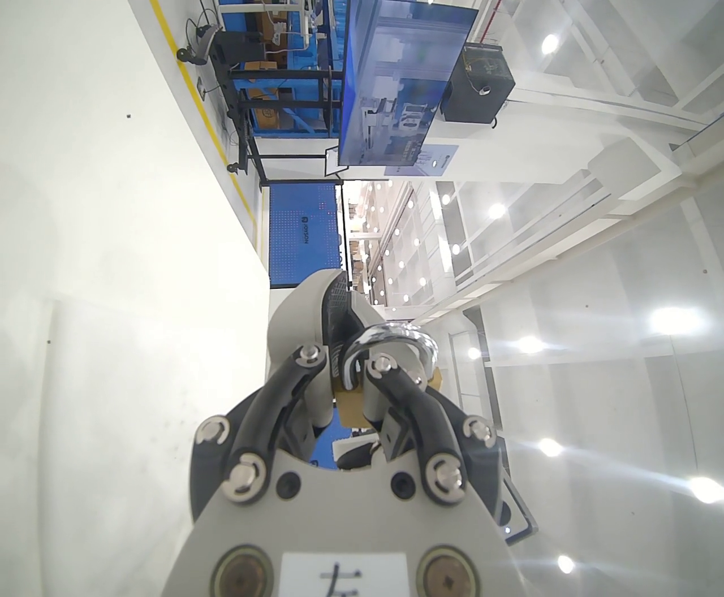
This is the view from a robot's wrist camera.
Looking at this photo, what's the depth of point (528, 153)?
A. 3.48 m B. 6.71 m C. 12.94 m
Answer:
A. 3.48 m
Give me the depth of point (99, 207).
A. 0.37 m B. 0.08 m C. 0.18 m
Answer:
C. 0.18 m
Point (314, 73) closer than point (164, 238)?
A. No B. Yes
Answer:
A. No
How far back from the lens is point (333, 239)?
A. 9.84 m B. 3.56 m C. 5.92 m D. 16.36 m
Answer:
B. 3.56 m
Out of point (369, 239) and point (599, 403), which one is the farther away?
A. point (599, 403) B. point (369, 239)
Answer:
B. point (369, 239)
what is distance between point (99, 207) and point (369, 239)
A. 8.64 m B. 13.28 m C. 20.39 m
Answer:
A. 8.64 m
